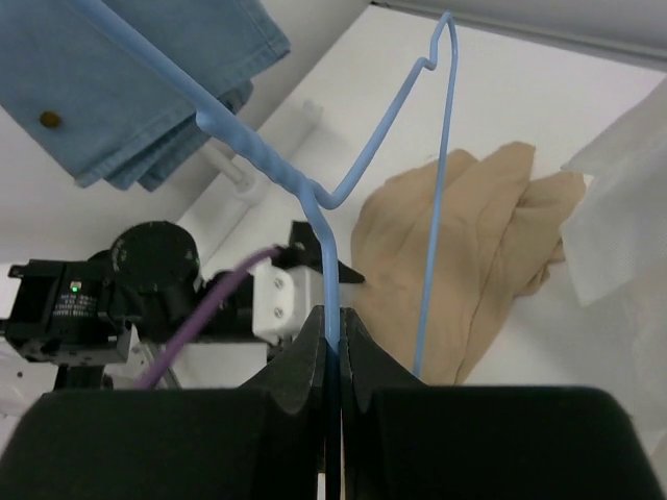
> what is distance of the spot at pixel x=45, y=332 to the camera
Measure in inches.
Roughly 10.9 in
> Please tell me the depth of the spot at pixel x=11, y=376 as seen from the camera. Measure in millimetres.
Roughly 430 mm
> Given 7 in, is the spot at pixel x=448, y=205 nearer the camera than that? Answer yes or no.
No
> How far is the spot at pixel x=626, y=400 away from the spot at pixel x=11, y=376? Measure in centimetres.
Roughly 60.2 cm
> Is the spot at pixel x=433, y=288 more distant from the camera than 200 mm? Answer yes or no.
Yes
